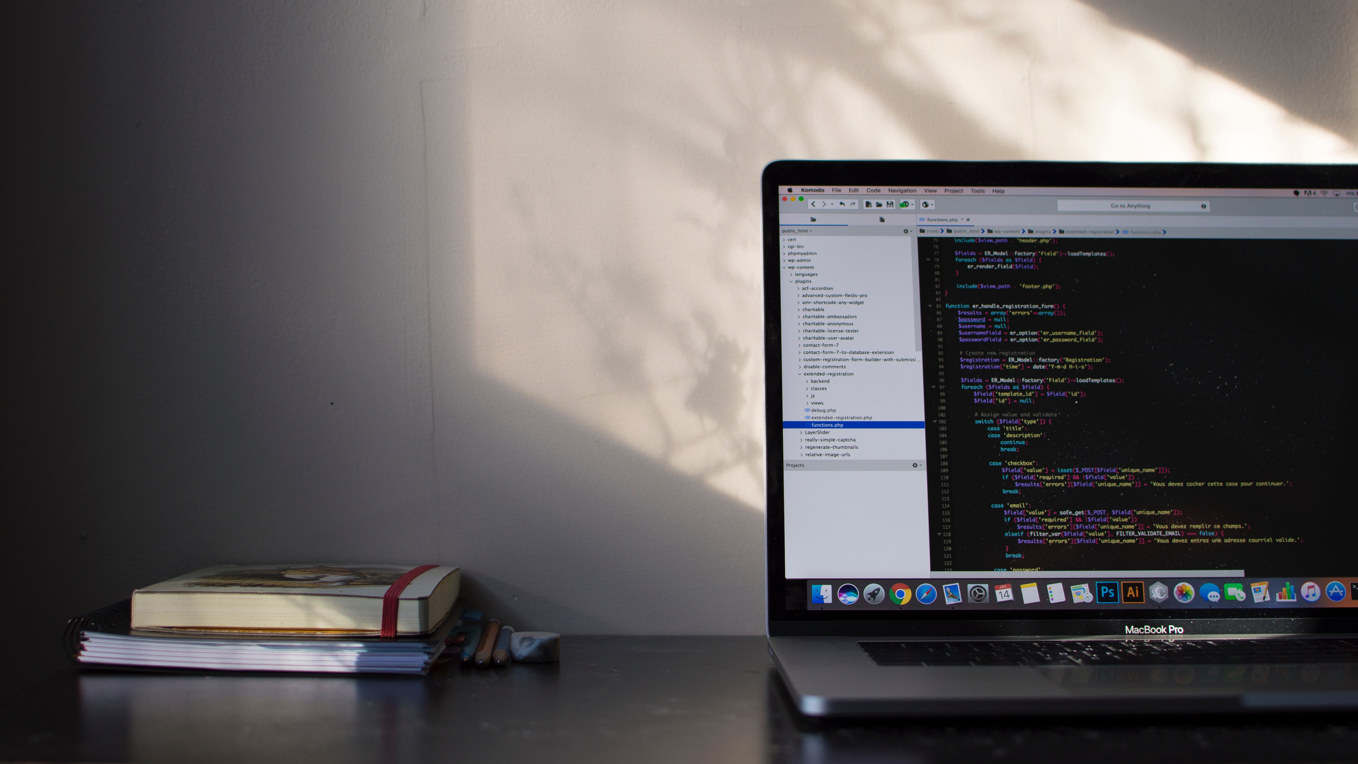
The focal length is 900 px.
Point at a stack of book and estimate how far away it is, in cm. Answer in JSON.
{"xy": [281, 622], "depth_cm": 41.2}
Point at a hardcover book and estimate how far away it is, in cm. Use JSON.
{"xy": [298, 599], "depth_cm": 41.2}
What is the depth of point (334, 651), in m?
0.403
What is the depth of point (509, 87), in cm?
51.7
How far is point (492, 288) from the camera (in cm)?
51.3
